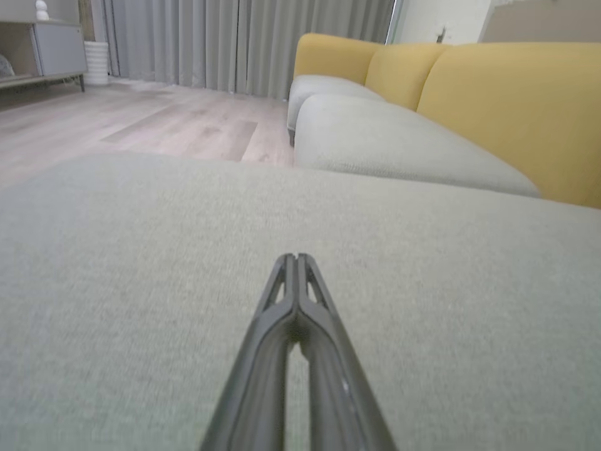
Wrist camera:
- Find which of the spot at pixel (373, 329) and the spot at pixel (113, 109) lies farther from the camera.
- The spot at pixel (113, 109) is farther.
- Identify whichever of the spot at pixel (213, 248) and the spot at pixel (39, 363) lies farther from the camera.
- The spot at pixel (213, 248) is further away.
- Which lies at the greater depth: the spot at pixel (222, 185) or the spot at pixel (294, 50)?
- Looks like the spot at pixel (294, 50).
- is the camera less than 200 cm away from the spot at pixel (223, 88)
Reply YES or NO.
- NO.
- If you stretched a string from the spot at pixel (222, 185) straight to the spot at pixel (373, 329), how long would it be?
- They're about 24.1 cm apart.
